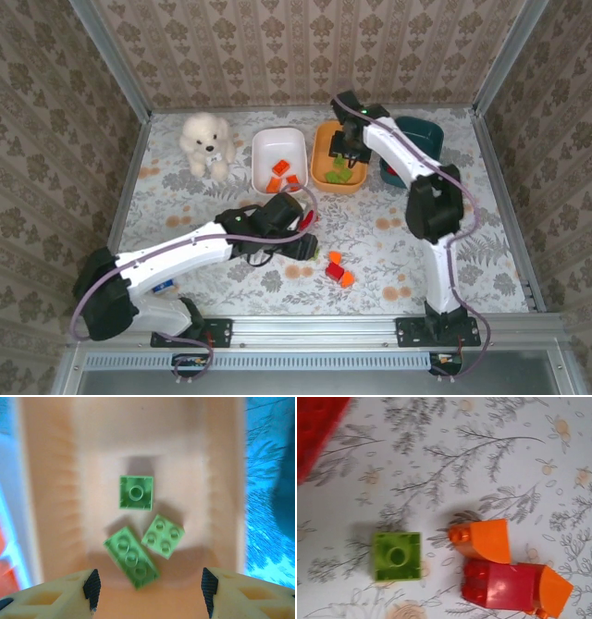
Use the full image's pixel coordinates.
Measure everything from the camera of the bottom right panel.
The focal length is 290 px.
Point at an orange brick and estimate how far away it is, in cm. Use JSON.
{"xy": [486, 540], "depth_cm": 19.6}
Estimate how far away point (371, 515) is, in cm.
20.6
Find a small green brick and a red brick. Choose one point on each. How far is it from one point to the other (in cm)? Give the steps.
Small green brick: at (396, 555), depth ≈ 19.0 cm
Red brick: at (500, 583), depth ≈ 19.8 cm
Offset across the image ≈ 7.4 cm
Depth offset = 19.8 − 19.0 = 0.8 cm
Straight-line distance = √(offset across the image² + depth offset²) = √(7.4² + 0.8²) = 7.4 cm
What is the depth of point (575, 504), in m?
0.256
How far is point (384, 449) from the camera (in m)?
0.208
